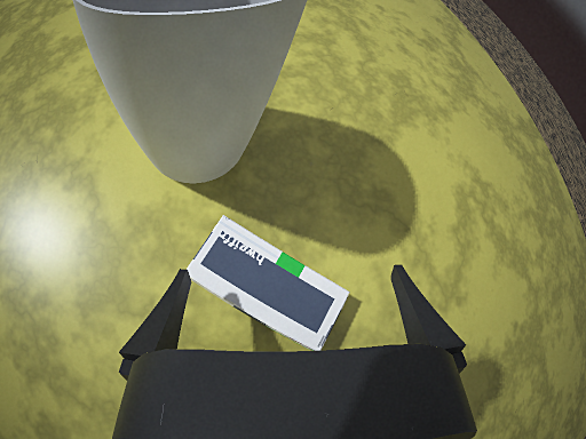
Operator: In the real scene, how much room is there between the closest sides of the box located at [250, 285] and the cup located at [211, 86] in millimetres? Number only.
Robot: 27
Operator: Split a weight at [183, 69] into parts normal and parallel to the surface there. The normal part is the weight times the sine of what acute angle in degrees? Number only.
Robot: 2
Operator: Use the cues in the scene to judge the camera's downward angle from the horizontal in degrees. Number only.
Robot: 67
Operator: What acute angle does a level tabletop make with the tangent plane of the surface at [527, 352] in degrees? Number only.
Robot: 0
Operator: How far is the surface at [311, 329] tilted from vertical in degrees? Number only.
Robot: 90
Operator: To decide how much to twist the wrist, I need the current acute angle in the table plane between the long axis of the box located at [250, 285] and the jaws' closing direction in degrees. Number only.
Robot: 30
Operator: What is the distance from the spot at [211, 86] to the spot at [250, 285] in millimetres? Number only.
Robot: 97
